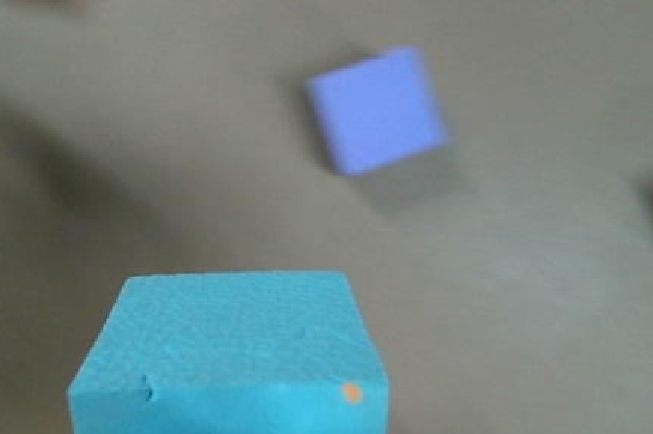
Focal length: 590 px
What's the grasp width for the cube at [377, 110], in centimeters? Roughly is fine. I'd estimate 7 centimeters.
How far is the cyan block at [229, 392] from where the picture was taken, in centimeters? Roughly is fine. Looks like 11 centimeters.
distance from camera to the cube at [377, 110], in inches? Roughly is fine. About 13 inches.
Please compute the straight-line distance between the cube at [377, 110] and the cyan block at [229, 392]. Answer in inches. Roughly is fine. ~10 inches
